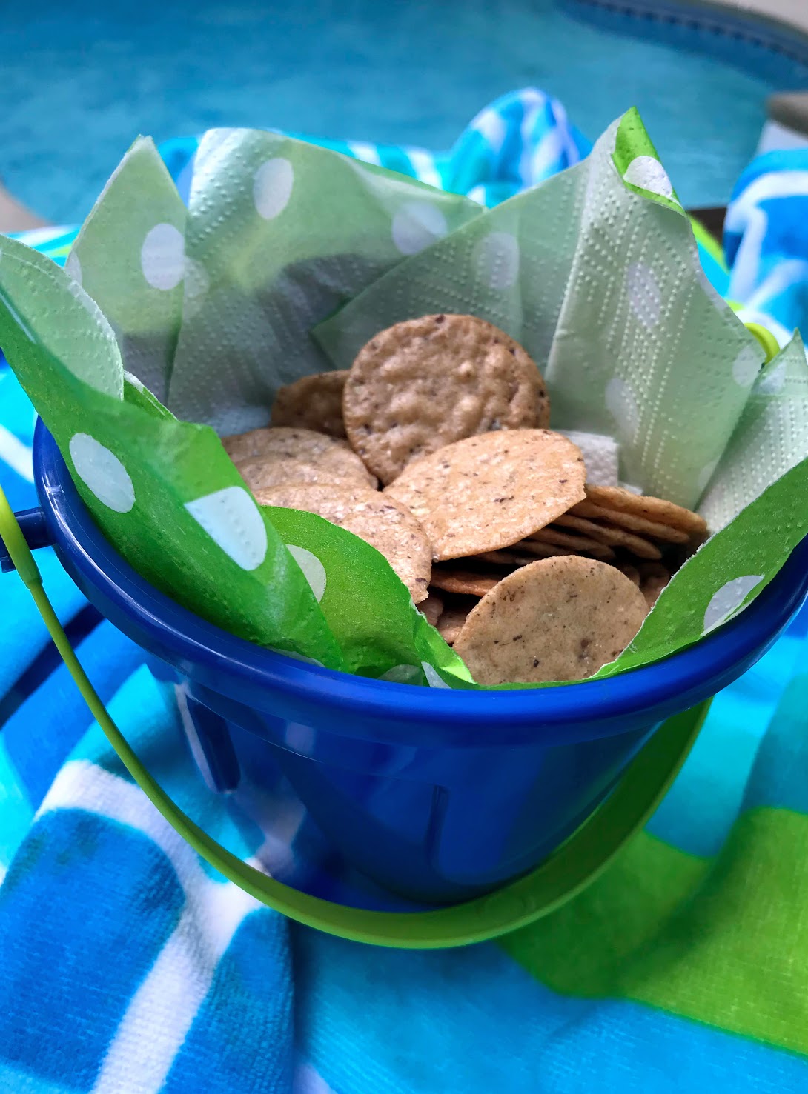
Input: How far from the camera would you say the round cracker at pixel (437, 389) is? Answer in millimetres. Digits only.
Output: 347
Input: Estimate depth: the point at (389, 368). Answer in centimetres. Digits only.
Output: 34.3
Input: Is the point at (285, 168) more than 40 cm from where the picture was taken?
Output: No
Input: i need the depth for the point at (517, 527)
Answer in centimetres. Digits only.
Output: 28.7
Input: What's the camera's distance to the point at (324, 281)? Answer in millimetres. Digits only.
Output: 356
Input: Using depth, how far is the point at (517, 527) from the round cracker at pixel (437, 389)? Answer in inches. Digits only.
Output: 2.8
